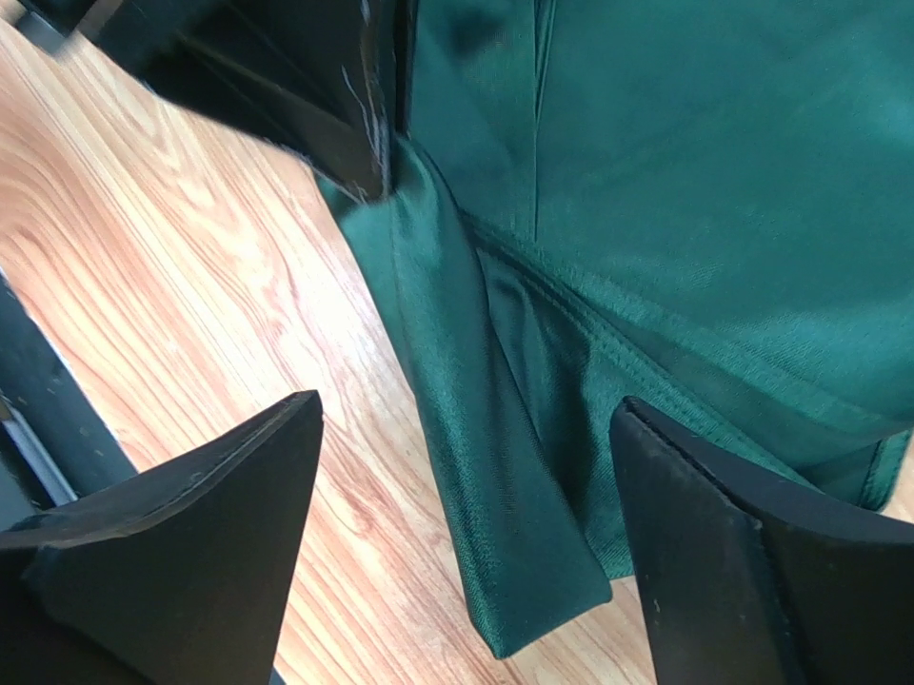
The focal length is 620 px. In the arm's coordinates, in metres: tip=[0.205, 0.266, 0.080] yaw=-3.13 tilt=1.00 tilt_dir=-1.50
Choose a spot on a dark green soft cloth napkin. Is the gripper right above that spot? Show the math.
Dark green soft cloth napkin: at (685, 225)
Going straight down, the gripper lands at: (471, 411)
Offset right in the image ~ 0.071 m
Offset up in the image ~ 0.062 m
Image right, in the arm's axes = (cos(yaw), sin(yaw)) = (cos(-3.13), sin(-3.13)) = (-1.000, -0.012)
Image up, in the arm's axes = (-sin(yaw), cos(yaw)) = (0.012, -1.000)
Move = offset right * image right + offset up * image up = 0.071 * (-1.000, -0.012) + 0.062 * (0.012, -1.000) = (-0.070, -0.063) m
New position = tip + move = (0.205, 0.266) + (-0.070, -0.063) = (0.135, 0.203) m
Distance to move = sqrt((-0.070)**2 + (-0.063)**2) = 0.094 m
Lined up (within 0.02 m)? 0.094 >= 0.02, so no
